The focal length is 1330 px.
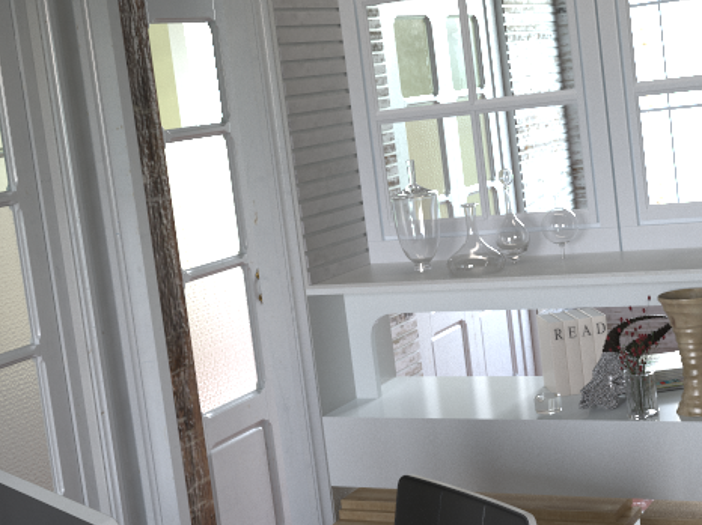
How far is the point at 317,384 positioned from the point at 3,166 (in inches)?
39.5

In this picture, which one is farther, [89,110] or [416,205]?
[89,110]

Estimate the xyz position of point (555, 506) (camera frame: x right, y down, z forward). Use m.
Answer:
(0.50, 0.60, 3.28)

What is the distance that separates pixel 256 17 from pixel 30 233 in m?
0.84

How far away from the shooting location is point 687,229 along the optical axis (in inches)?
129

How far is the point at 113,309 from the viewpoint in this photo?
3.78 m

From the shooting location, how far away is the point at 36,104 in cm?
359

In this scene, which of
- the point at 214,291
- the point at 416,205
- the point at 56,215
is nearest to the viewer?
the point at 416,205

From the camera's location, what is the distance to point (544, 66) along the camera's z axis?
3.42 meters

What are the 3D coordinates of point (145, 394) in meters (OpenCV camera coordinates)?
(-0.58, 0.37, 3.79)

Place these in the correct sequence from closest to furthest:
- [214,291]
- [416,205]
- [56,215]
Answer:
[416,205] → [56,215] → [214,291]

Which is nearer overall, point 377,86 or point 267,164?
point 267,164

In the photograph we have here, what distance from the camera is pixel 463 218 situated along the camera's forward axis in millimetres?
3592

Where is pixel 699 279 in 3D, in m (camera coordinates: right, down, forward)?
(0.78, 0.04, 2.96)

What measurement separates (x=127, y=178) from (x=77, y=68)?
13.2 inches

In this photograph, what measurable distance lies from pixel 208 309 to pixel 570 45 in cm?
152

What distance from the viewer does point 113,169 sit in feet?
12.2

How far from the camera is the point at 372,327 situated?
3.62m

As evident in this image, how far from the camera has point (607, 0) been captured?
10.8 feet

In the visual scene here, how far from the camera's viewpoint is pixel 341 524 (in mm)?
3504

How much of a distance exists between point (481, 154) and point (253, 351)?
4.28 ft

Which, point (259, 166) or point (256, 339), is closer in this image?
point (259, 166)

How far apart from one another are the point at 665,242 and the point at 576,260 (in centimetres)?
23
